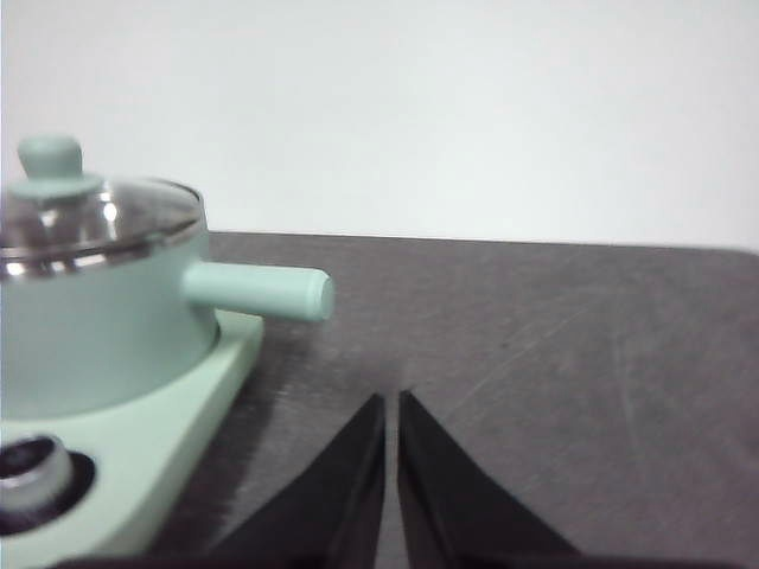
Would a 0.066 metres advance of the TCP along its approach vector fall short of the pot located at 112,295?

yes

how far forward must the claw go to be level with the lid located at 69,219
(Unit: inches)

7 inches or so.

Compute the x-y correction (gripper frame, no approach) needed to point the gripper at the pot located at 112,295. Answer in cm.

It's 14 centimetres to the left and 3 centimetres down in the gripper's frame.

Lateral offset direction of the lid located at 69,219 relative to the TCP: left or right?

I'm going with left.

